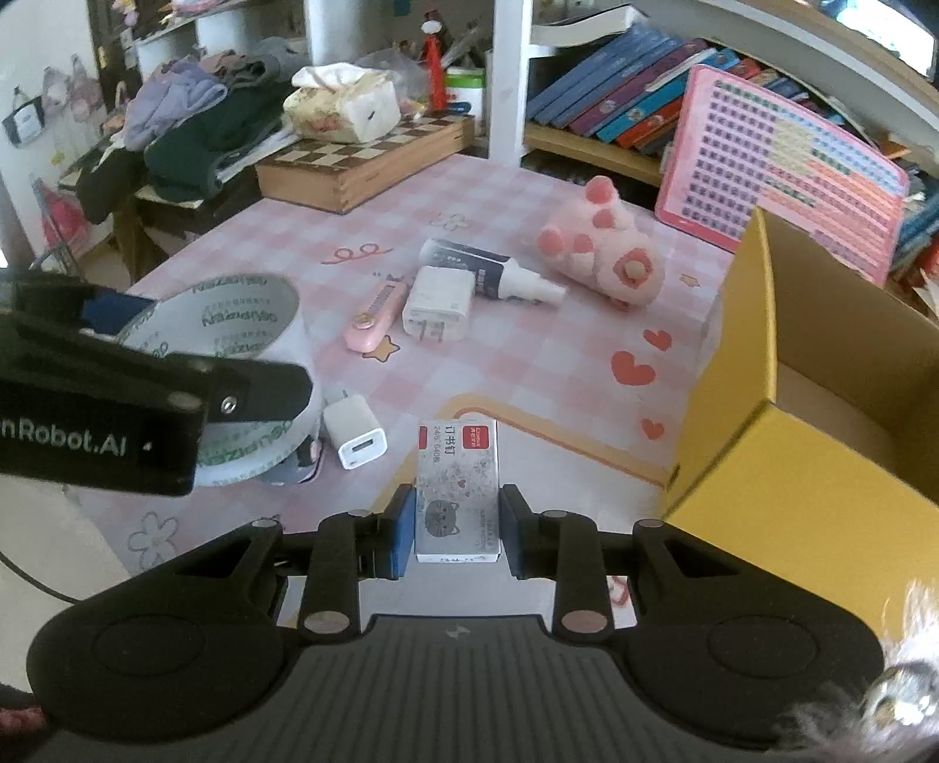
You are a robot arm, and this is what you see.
The longest side of the small white adapter is approximately 1.5 inches.
The width of the small white adapter is 1.1 inches.
Weighing the small white adapter against the small staple box for camera distance, the nearer is the small staple box.
As the crow flies, the small white adapter at [355, 441] to the small staple box at [458, 488] is 3.7 inches.
